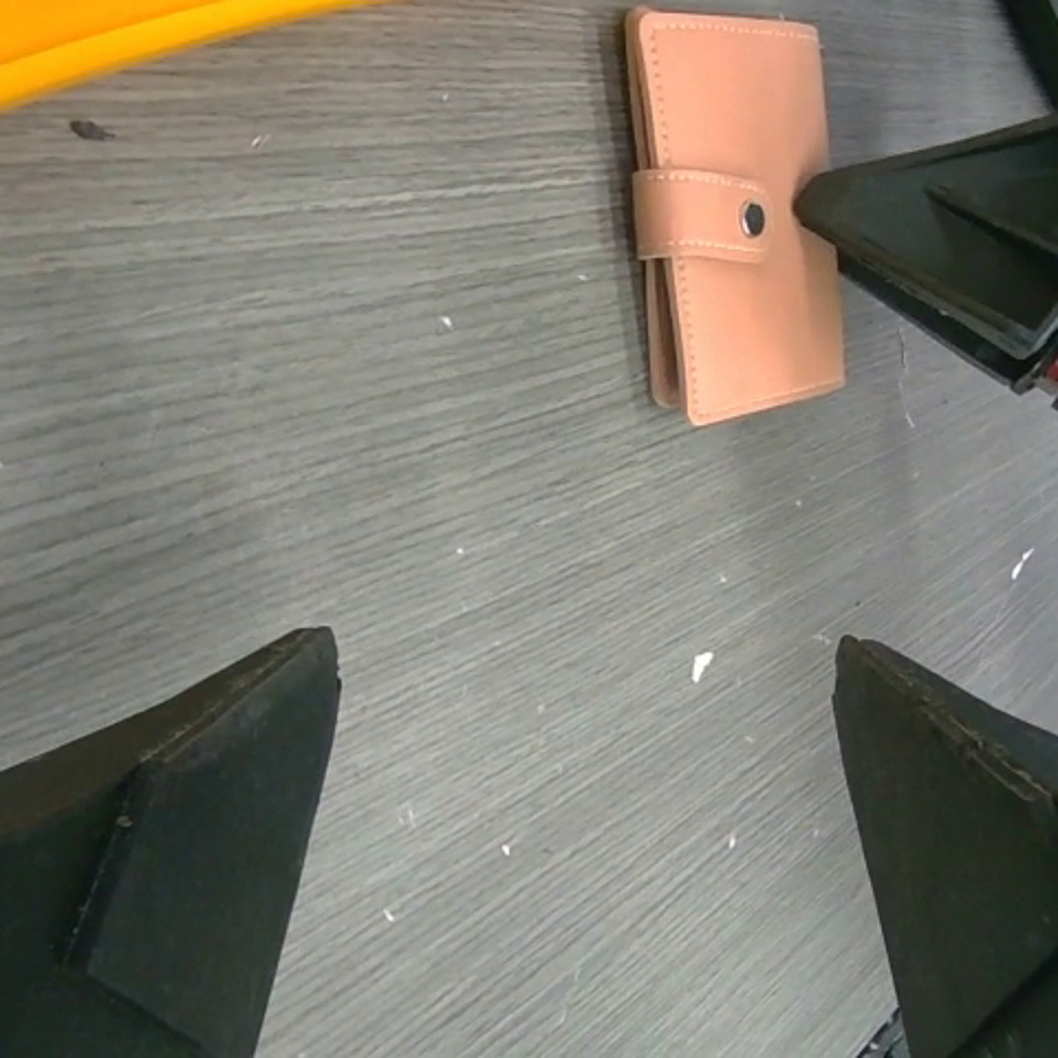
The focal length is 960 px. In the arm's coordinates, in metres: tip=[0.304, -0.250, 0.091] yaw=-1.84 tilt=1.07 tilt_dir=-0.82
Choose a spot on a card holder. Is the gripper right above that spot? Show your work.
Card holder: at (746, 336)
Spot straight below the gripper: (339, 608)
Offset right in the image ≈ 0.112 m
Offset up in the image ≈ 0.068 m
Image right, in the arm's axes = (cos(yaw), sin(yaw)) = (cos(-1.84), sin(-1.84)) = (-0.266, -0.964)
Image up, in the arm's axes = (-sin(yaw), cos(yaw)) = (0.964, -0.266)
Move = offset right · image right + offset up · image up = 0.112 · (-0.266, -0.964) + 0.068 · (0.964, -0.266) = (0.036, -0.126) m
New position = tip + move = (0.304, -0.250) + (0.036, -0.126) = (0.340, -0.376) m
Length of the move = √(0.036² + (-0.126)²) = 0.131 m
Lined up (within 0.02 m)? 0.131 ≥ 0.02, so no
